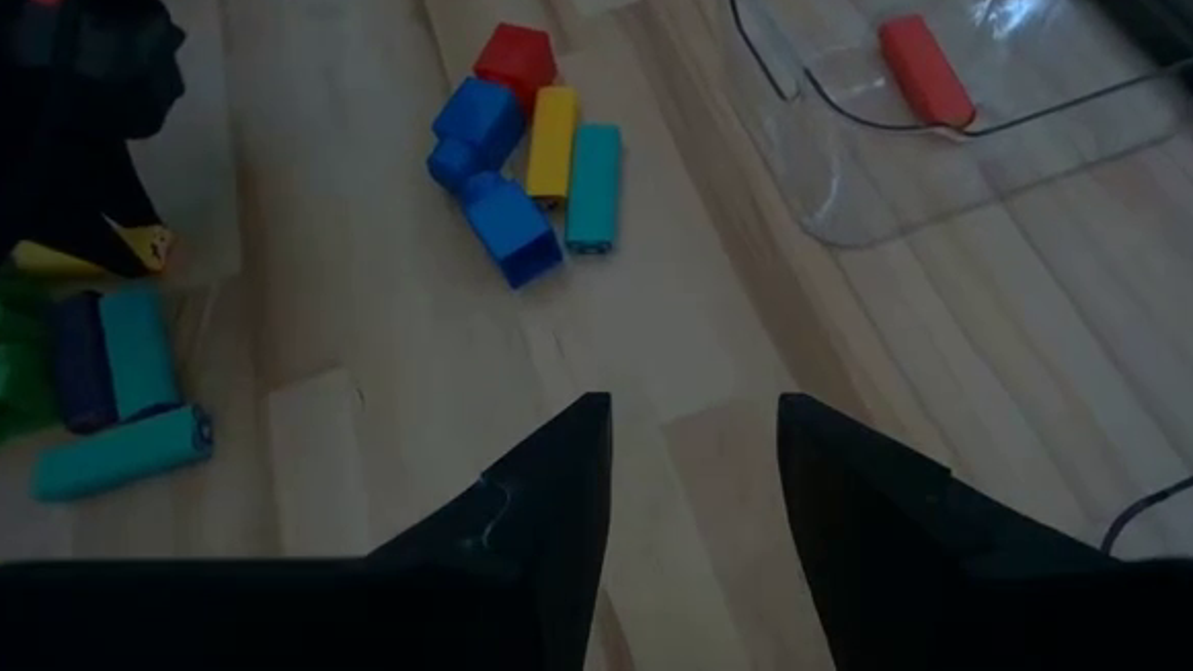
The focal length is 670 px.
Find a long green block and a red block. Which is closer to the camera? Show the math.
Long green block: at (134, 452), depth ≈ 31.0 cm
Red block: at (518, 62), depth ≈ 37.4 cm
Comparison: 31.0 < 37.4
Closer to the camera: long green block
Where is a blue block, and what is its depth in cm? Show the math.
Location: (510, 222)
Edge pixels: (480, 177), (542, 274)
Size in the image = √((542 − 480)² + (274 − 177)²) = 115 px
Actual size ≈ 5.8 cm
Distance from the camera = focal length × actual size / size in the image = 670 × 5.8 / 115 = 33.8 cm
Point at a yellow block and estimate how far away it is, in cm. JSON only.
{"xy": [555, 107], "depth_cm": 37.7}
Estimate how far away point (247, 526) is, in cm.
30.6
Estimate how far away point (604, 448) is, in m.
0.09
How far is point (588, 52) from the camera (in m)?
0.41
